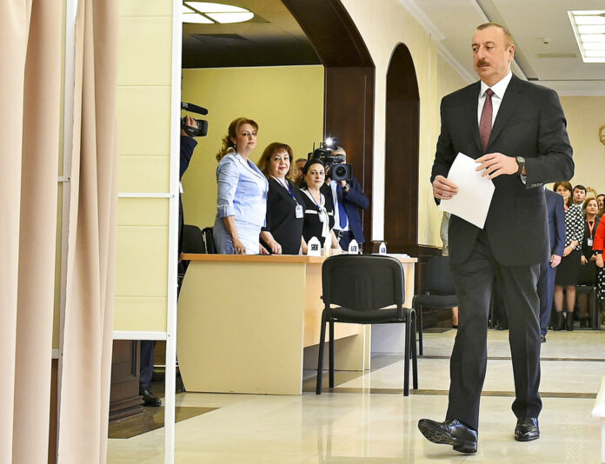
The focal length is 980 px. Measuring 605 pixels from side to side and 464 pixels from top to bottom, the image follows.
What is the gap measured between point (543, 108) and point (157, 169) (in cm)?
156

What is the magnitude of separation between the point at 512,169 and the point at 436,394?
2.38 m

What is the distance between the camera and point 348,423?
4574 mm

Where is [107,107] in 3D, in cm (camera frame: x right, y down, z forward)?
(-55, -35, 278)

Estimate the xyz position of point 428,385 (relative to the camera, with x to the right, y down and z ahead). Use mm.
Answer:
(795, 964, 6160)

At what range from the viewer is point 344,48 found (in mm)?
8945

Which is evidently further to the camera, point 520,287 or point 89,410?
point 520,287

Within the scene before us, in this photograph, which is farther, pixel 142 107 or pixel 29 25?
pixel 142 107

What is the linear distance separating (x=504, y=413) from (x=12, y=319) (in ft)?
11.1

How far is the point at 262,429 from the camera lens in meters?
4.36

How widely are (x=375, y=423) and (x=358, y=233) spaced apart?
4.11 m

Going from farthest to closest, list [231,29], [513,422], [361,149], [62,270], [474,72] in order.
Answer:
[474,72] → [231,29] → [361,149] → [513,422] → [62,270]

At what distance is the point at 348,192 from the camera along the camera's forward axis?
8406 millimetres

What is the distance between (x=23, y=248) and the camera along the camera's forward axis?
230cm

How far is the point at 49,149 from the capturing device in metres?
2.35

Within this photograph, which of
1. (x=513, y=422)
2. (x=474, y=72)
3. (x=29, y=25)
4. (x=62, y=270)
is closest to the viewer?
(x=29, y=25)

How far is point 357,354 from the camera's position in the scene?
22.7 ft

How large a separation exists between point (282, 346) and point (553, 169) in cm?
233

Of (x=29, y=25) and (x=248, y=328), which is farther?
(x=248, y=328)

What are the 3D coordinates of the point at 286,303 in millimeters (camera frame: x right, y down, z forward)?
(-92, 410, 5605)

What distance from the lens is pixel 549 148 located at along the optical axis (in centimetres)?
381

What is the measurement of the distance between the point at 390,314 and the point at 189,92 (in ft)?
28.9

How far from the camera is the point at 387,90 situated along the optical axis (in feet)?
37.0
